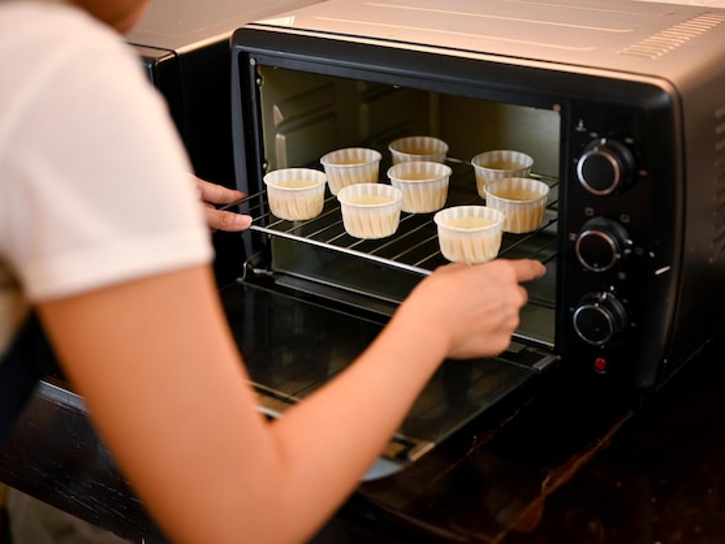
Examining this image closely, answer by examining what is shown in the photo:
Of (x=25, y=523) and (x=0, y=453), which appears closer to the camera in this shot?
(x=0, y=453)

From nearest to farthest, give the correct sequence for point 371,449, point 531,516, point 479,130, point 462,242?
point 371,449, point 531,516, point 462,242, point 479,130

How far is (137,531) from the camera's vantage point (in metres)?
1.12

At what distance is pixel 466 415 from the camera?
2.97 ft

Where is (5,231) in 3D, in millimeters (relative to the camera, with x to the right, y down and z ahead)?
(-203, -23, 587)

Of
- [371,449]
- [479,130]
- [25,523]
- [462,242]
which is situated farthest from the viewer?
[25,523]

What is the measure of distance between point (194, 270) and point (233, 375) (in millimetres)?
77

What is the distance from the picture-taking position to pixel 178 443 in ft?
2.09

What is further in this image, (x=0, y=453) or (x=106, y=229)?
(x=0, y=453)

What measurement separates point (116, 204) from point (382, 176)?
76 cm

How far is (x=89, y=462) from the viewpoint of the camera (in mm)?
1121

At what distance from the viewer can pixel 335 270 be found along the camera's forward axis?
4.07 ft

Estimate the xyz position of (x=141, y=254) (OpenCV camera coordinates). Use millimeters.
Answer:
(-127, -10, 591)

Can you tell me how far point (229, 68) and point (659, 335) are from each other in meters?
0.60

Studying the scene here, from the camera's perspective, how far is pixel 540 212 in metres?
1.12

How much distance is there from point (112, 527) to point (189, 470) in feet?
1.84

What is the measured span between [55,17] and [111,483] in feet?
2.14

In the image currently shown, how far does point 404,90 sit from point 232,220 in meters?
0.33

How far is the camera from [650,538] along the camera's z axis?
86 centimetres

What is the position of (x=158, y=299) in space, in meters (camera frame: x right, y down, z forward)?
(-0.12, 0.02, 0.60)

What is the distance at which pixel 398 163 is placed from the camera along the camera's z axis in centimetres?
127

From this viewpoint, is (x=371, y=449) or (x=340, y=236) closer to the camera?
(x=371, y=449)

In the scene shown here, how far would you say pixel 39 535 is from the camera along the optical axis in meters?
1.90
